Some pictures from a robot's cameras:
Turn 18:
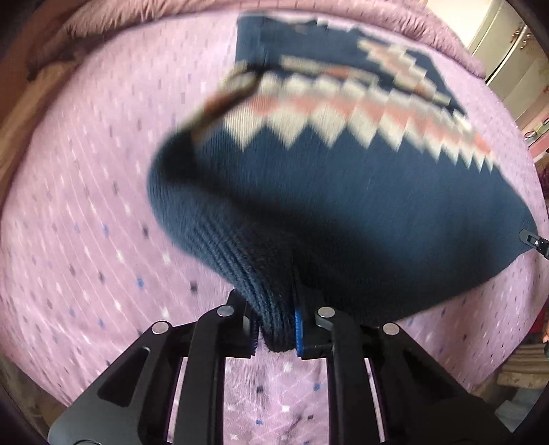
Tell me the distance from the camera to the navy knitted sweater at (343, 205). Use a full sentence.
The camera's distance to the navy knitted sweater at (343, 205) comes out to 17.3 centimetres.
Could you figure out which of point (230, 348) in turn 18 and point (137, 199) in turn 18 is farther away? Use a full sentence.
Of point (230, 348) in turn 18 and point (137, 199) in turn 18, the one sitting further away is point (137, 199) in turn 18.
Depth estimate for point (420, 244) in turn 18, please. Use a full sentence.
Point (420, 244) in turn 18 has a depth from the camera of 16.6 centimetres.
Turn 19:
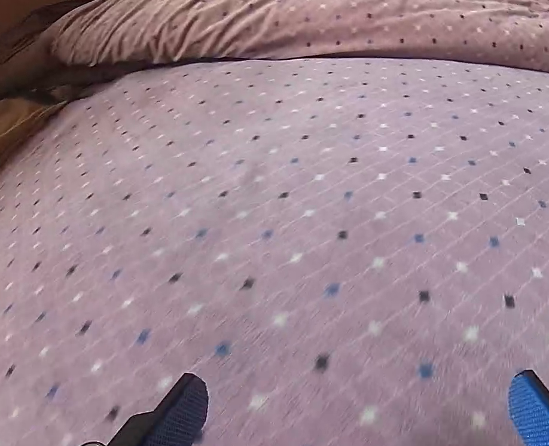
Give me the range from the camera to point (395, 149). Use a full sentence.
The distance between the lens and point (395, 149) is 32.1 centimetres.
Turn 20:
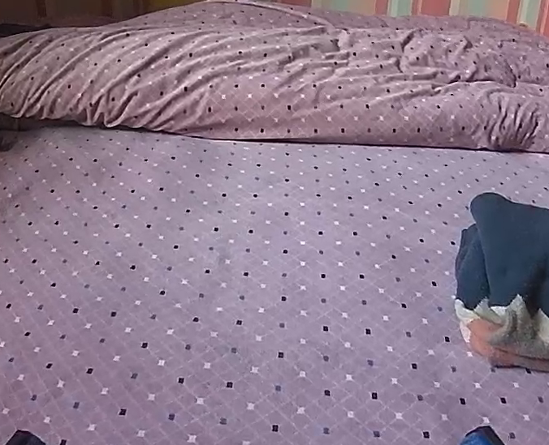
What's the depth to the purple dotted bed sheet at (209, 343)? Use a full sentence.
Measured from the camera, the purple dotted bed sheet at (209, 343) is 56.9 centimetres away.
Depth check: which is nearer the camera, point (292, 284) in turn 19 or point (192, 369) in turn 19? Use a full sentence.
Of the two, point (292, 284) in turn 19 and point (192, 369) in turn 19, the one nearest the camera is point (192, 369) in turn 19.
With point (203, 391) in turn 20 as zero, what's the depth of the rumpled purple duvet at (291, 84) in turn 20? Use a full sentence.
Seen from the camera, the rumpled purple duvet at (291, 84) in turn 20 lies further off than point (203, 391) in turn 20 by about 48.8 centimetres.
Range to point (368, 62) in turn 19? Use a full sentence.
The depth at point (368, 62) in turn 19 is 54.0 centimetres.
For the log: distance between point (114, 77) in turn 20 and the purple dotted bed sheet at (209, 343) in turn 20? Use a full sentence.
A straight line from point (114, 77) in turn 20 to the purple dotted bed sheet at (209, 343) in turn 20 would be 65.1 centimetres long.
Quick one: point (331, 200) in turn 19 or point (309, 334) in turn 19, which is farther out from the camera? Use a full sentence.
Of point (309, 334) in turn 19 and point (331, 200) in turn 19, the more remote from the camera is point (331, 200) in turn 19.
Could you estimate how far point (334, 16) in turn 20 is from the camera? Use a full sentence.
Seen from the camera, point (334, 16) in turn 20 lies at a depth of 141.6 centimetres.
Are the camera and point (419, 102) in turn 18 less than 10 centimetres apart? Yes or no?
No.
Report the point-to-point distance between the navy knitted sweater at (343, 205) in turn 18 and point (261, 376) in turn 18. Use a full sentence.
Measured in 3D, the distance from the navy knitted sweater at (343, 205) in turn 18 to point (261, 376) in turn 18 is 16.3 centimetres.
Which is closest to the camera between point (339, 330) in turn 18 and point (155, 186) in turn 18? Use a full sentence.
Out of point (339, 330) in turn 18 and point (155, 186) in turn 18, closest to the camera is point (339, 330) in turn 18.
